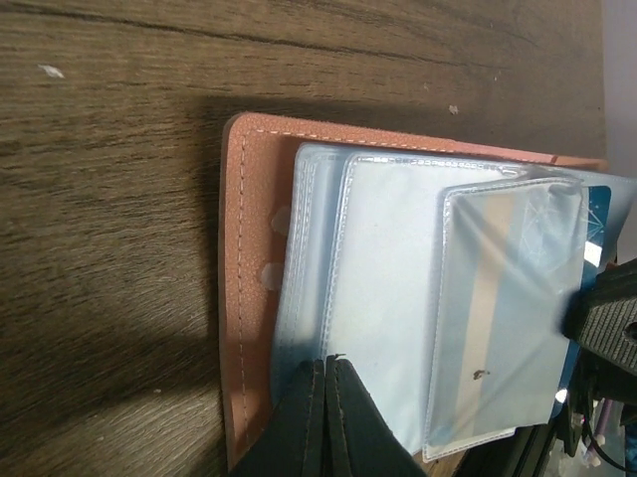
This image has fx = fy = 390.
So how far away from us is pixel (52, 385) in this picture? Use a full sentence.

In this image, the depth of pixel (52, 385) is roughly 2.4 inches.

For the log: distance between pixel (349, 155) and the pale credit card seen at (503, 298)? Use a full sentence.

The distance from pixel (349, 155) to the pale credit card seen at (503, 298) is 2.6 inches.

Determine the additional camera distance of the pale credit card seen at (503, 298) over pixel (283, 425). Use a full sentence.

The distance from the camera to the pale credit card seen at (503, 298) exceeds that to pixel (283, 425) by 2.1 inches.

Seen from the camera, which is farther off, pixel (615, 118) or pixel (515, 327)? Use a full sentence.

Out of pixel (615, 118) and pixel (515, 327), the one further from the camera is pixel (615, 118).

